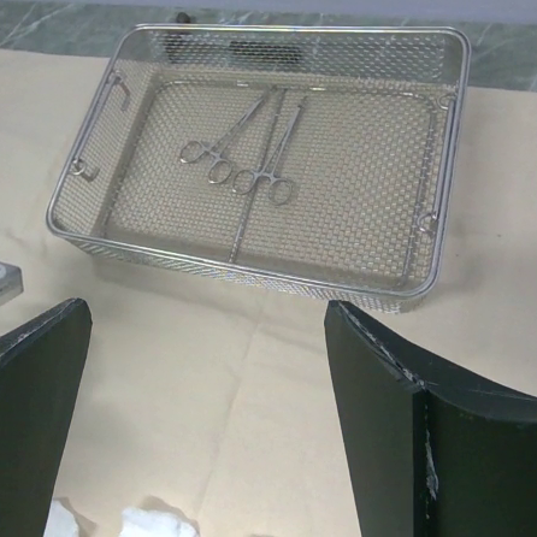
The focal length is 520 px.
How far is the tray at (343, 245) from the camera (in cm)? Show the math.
Physical span ≈ 34.5 cm
Edges: (85, 120), (451, 174)
Span in the image = √((451 − 85)² + (174 − 120)²) = 370 px
Distance = focal length × physical span / span in the image = 520 × 34.5 / 370 = 48.5 cm
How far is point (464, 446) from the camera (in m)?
0.06
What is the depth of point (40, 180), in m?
0.60
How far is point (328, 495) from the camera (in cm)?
39.5
